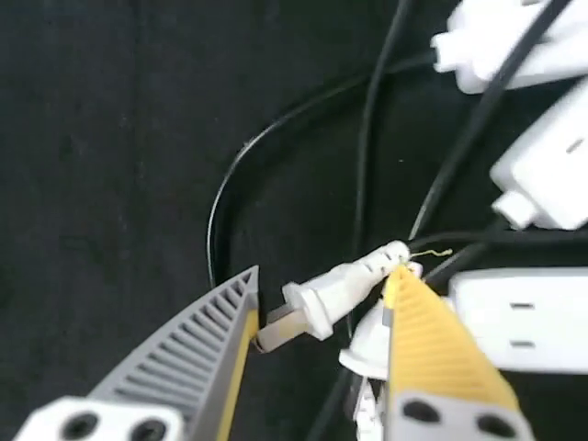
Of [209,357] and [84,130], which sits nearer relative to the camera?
[209,357]

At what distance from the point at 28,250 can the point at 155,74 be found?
0.246 feet

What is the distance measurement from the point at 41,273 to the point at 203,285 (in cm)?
5.6

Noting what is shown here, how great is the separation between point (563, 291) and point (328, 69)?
98 mm

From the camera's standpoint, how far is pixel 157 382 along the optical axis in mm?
85

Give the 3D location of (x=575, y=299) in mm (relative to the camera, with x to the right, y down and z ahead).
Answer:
(84, 24, 121)

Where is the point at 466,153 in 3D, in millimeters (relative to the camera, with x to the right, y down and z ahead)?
(61, -20, 140)

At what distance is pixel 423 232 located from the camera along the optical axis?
14.3cm

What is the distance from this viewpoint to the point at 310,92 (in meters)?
0.139

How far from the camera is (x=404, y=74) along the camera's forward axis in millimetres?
138

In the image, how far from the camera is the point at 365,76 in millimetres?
138

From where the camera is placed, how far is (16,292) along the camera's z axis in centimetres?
14.7

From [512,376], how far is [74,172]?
0.167 meters

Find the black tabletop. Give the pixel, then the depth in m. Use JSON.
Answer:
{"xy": [102, 137], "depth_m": 0.141}

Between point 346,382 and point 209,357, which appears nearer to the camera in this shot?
point 209,357

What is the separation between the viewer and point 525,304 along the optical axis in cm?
12.3

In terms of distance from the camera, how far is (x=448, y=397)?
3.17 inches
